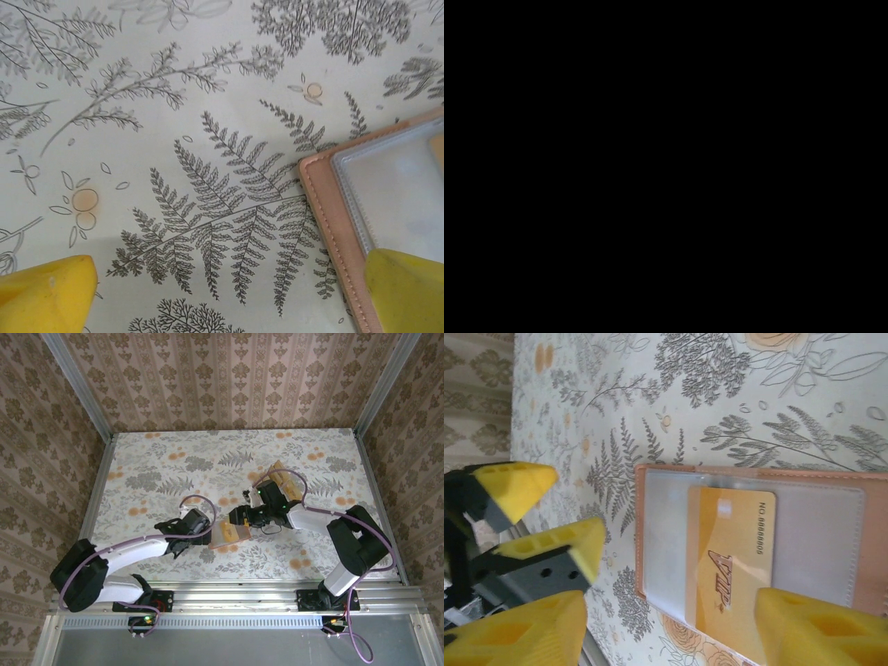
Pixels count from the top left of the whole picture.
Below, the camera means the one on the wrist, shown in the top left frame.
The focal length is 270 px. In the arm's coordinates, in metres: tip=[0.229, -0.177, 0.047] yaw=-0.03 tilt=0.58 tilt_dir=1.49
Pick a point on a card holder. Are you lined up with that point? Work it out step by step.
Card holder: at (326, 215)
Spot straight below the gripper: (226, 248)
Gap right in the image ~ 0.045 m
Gap up in the image ~ 0.015 m
Image right, in the arm's axes = (cos(yaw), sin(yaw)) = (cos(-0.03), sin(-0.03)) = (1.000, -0.030)
Image up, in the arm's axes = (-sin(yaw), cos(yaw)) = (0.030, 1.000)
Move = gap right * image right + gap up * image up = 0.045 * (1.000, -0.030) + 0.015 * (0.030, 1.000) = (0.045, 0.014) m
Target = tip + move = (0.229, -0.177) + (0.045, 0.014) = (0.274, -0.163) m
Length of the move = sqrt(0.045**2 + 0.014**2) = 0.047 m
Lined up (within 0.02 m)? 0.047 >= 0.02, so no
